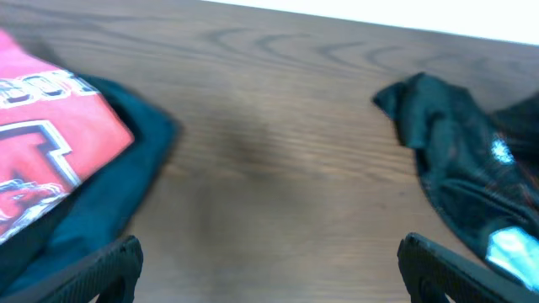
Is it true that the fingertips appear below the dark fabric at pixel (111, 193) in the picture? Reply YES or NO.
YES.
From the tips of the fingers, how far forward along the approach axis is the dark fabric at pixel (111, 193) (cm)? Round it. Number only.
14
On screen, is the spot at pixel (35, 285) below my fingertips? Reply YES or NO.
YES.
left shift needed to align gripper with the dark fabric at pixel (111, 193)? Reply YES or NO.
YES.
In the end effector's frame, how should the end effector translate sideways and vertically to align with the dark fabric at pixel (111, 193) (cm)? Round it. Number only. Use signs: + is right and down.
-15, 8
